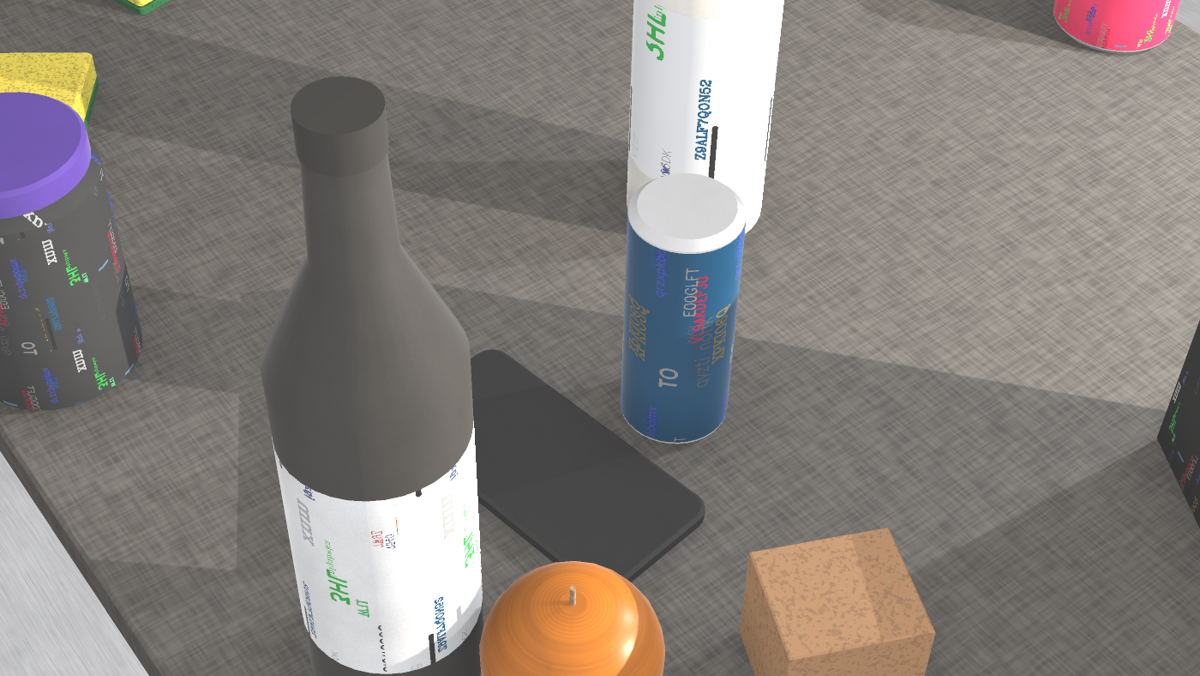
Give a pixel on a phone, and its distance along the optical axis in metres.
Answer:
[570, 475], 0.834 metres

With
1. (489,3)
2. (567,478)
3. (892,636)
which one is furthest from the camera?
(489,3)

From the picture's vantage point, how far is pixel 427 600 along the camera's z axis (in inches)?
27.14

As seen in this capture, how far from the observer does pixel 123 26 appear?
109.7 cm

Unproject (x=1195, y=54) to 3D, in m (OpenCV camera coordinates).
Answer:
(0.372, -0.177, 1.096)

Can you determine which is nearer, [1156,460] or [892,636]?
[892,636]

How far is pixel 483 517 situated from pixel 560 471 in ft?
0.14

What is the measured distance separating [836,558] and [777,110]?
1.263 feet

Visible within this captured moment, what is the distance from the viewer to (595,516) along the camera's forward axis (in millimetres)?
817

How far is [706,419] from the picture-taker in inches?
33.43

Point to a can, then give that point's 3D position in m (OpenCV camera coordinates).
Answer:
[681,305], at (0.036, -0.014, 0.789)

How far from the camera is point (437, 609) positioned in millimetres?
698

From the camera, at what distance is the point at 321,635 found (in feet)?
2.35

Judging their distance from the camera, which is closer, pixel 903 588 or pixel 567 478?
pixel 903 588

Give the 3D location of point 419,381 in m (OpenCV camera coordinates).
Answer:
(-0.063, 0.015, 0.614)

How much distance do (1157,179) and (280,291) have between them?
1.642 ft

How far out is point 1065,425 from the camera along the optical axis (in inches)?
34.39

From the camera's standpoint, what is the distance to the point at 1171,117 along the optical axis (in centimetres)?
105.1

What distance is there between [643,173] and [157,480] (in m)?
0.30
